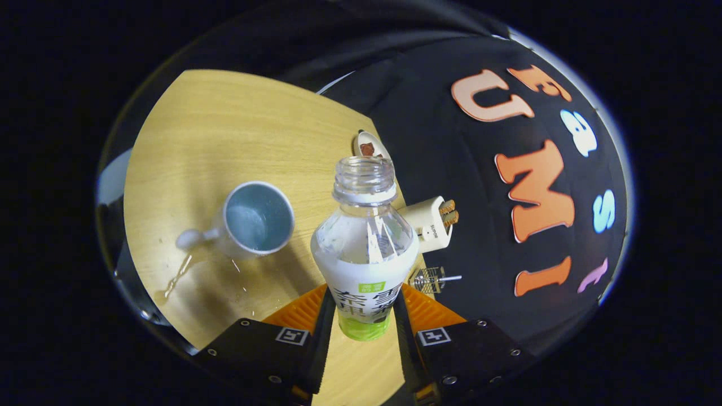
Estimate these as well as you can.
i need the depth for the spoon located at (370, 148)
22.7 in.

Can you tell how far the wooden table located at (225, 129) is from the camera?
9.3 in.

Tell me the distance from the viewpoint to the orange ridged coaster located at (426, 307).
3.9 in.

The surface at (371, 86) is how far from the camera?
28.7 in.

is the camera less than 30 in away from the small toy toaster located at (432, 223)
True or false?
True.

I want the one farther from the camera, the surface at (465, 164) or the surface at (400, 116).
The surface at (400, 116).

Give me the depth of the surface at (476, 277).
22.6 in.

